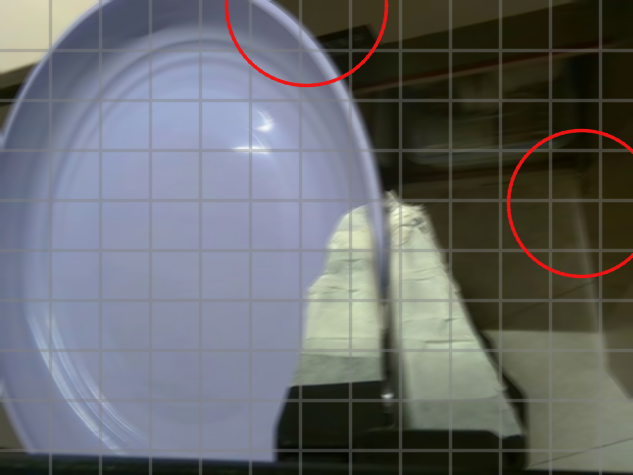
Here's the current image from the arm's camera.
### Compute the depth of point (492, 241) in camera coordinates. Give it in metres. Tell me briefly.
Close to 1.006 m.

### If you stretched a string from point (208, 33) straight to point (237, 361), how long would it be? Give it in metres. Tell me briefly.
~0.123 m

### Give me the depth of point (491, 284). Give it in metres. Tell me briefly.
Close to 1.007 m.

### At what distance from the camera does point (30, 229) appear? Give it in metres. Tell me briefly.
Its depth is about 0.206 m.

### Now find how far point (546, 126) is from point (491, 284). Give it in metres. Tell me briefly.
Approximately 0.425 m.

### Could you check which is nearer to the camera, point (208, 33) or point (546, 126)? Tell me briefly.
It looks like point (208, 33) is nearer.

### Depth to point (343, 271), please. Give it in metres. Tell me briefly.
Looks like 0.101 m.

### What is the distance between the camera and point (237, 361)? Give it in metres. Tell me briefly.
Maybe 0.165 m.

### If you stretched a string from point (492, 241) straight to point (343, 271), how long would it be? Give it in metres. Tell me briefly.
About 0.996 m, straight-line.

